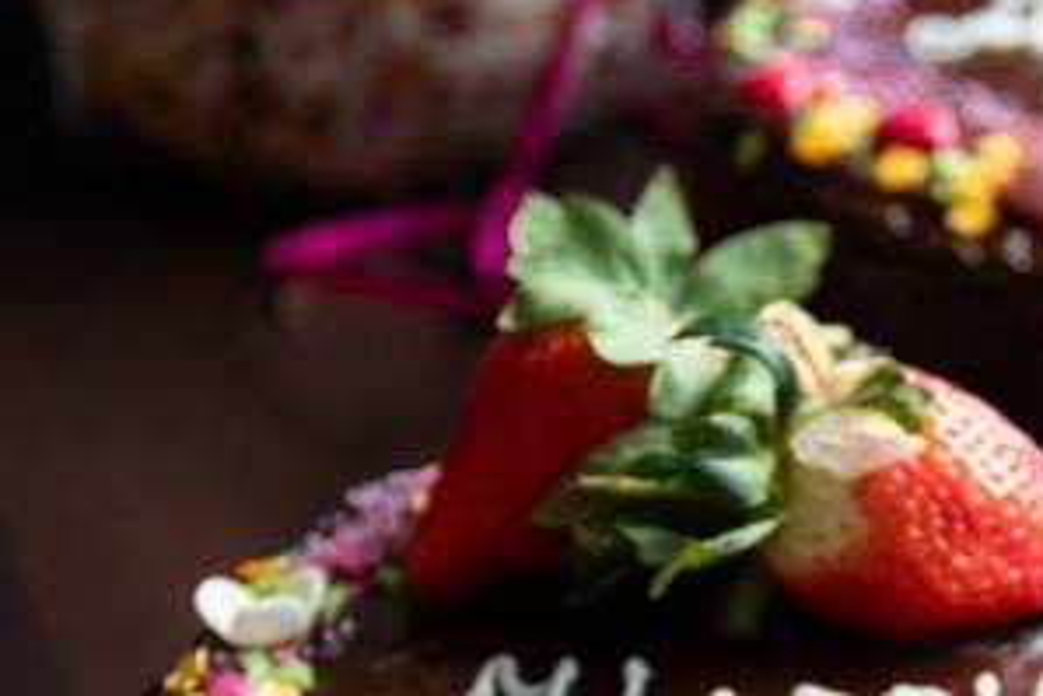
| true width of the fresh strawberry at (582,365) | 43 millimetres. |
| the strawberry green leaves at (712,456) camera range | 572 millimetres. |
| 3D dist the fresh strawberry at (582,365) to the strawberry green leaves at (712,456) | 27 millimetres. |
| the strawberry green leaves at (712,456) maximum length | 54 millimetres. |
